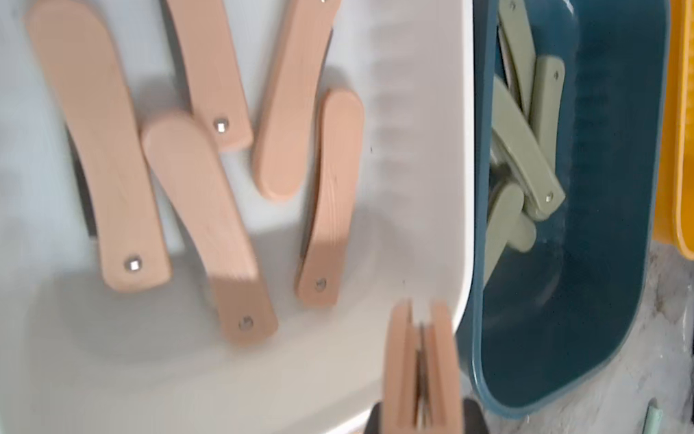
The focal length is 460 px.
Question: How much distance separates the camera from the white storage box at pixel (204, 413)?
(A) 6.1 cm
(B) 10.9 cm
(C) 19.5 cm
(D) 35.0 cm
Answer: C

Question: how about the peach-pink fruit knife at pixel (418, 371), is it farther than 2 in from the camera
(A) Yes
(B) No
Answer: A

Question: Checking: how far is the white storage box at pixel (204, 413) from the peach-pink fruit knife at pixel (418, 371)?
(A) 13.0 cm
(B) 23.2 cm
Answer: A

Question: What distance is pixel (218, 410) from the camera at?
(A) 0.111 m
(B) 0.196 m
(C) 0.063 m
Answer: B

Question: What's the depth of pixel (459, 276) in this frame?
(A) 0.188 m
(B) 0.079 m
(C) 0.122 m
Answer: A

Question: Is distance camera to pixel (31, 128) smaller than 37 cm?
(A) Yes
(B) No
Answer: A

